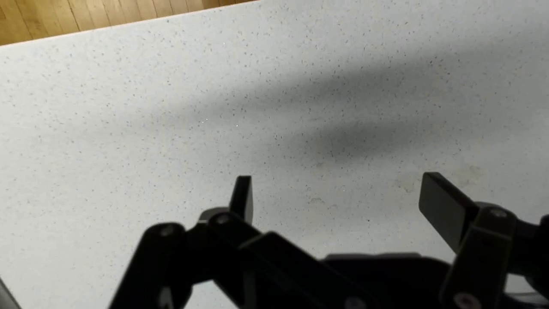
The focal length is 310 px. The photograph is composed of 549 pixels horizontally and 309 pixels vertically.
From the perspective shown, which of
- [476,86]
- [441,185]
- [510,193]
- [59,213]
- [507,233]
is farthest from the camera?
[510,193]

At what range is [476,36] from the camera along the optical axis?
408 millimetres

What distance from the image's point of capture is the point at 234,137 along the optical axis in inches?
17.32

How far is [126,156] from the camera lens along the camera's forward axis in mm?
440

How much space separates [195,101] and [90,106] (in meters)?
0.135

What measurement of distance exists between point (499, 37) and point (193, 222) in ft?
1.650

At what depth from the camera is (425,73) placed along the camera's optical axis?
1.387ft

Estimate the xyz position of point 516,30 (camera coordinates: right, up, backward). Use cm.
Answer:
(31.2, 15.7, -40.9)

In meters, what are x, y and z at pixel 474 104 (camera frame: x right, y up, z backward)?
(0.280, 0.067, -0.445)

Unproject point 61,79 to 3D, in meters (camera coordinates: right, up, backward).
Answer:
(-0.271, 0.090, -0.394)

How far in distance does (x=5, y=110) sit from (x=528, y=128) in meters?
0.726

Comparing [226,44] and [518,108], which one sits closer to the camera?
[226,44]

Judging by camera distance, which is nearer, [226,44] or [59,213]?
[226,44]

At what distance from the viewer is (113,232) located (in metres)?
0.488

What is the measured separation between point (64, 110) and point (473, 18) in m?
0.541

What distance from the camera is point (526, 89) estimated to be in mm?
441

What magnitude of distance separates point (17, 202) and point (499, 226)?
22.65 inches

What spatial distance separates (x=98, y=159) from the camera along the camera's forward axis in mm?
439

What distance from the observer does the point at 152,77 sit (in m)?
0.401

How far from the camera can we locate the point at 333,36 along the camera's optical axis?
1.299 ft

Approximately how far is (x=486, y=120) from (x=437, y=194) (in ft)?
1.299

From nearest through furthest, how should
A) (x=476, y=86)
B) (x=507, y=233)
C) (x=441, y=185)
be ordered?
(x=507, y=233)
(x=441, y=185)
(x=476, y=86)

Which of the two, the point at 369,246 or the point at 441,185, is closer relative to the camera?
the point at 441,185
